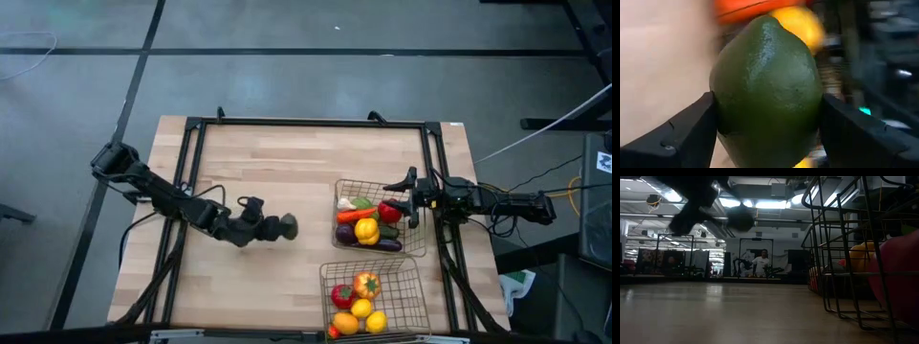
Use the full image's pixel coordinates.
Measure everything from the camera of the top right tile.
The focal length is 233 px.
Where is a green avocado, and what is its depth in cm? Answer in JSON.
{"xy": [767, 93], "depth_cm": 8.5}
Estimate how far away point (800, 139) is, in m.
0.09
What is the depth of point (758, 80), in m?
0.09
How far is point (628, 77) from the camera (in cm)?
19.5
